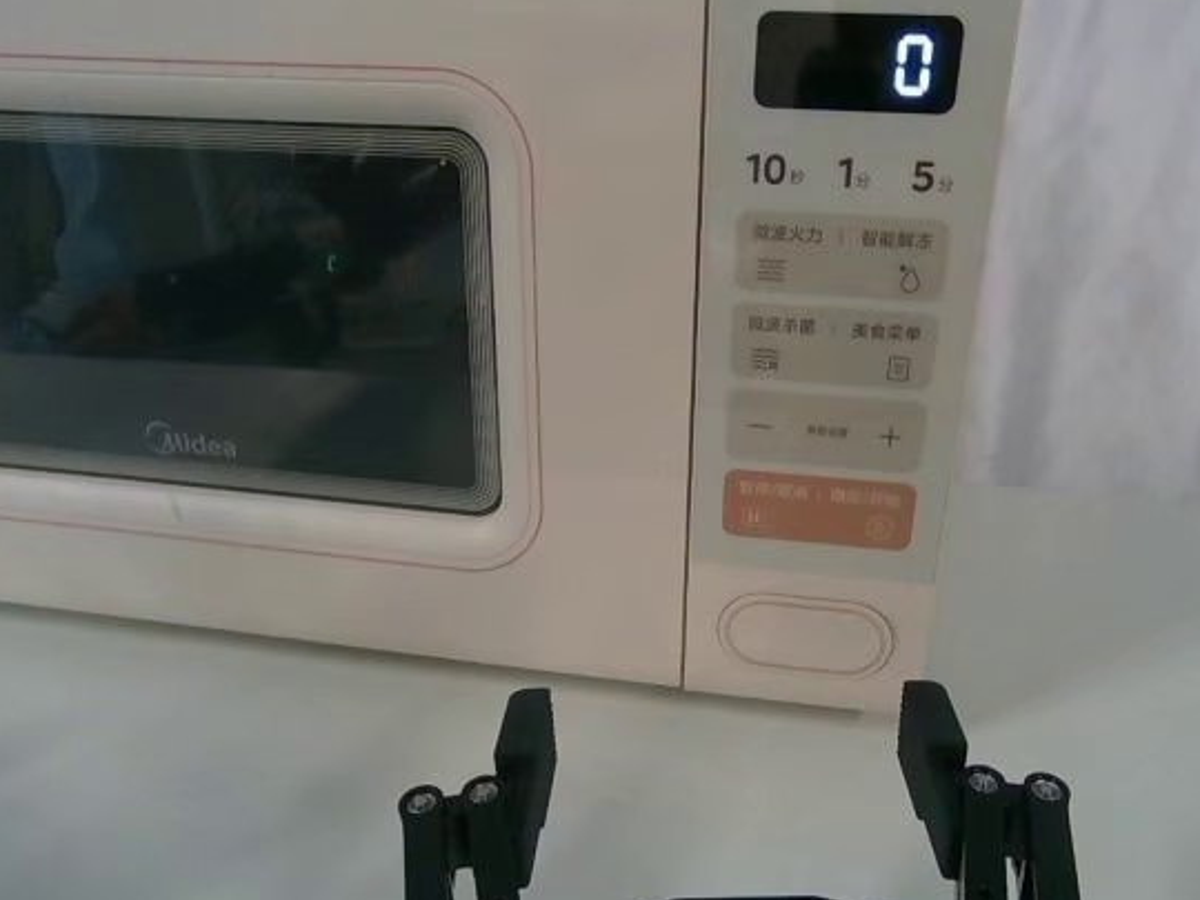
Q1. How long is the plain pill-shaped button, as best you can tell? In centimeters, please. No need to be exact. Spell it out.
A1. six centimetres

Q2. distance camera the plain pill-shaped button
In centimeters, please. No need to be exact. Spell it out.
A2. twenty-nine centimetres

